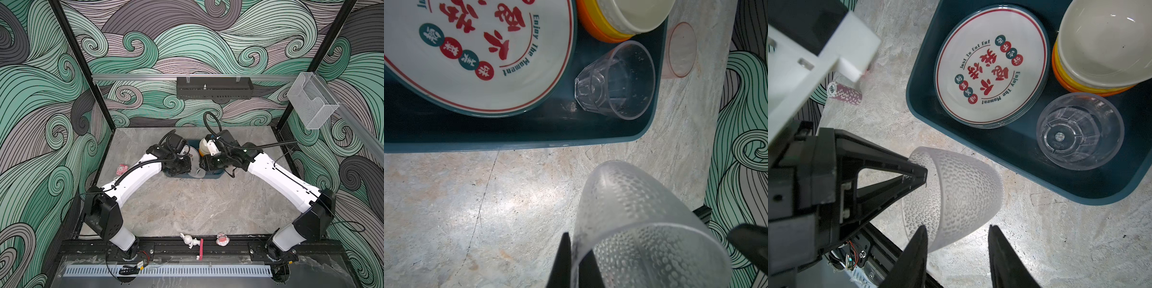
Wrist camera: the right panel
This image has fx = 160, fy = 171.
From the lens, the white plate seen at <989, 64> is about 29.1 cm away.
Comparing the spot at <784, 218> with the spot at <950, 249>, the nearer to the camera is the spot at <784, 218>.
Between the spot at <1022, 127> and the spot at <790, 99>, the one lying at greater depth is the spot at <1022, 127>.
